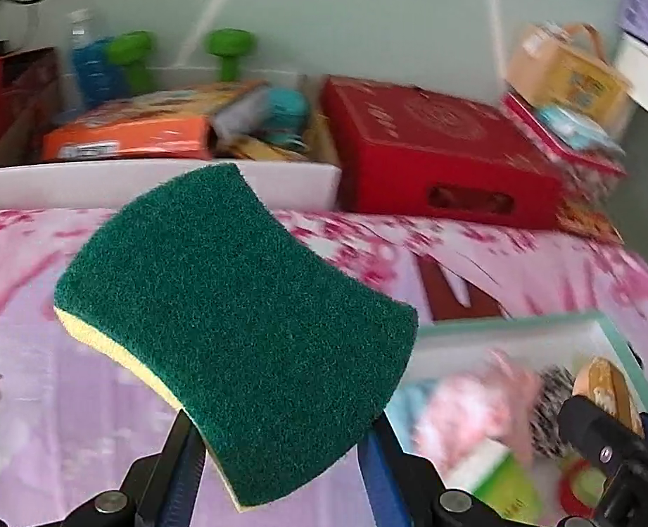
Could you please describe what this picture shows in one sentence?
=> A black gripper holds a green and yellow scouring sponge above a table with a pink and purple floral cloth, with boxes and assorted small items around it.
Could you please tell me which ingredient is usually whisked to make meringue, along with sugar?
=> Egg whites
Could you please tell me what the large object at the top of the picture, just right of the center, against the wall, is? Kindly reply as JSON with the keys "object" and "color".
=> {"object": "box", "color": "red"}
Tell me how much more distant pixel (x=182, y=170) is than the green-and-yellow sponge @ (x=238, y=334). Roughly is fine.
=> 0.31 meters
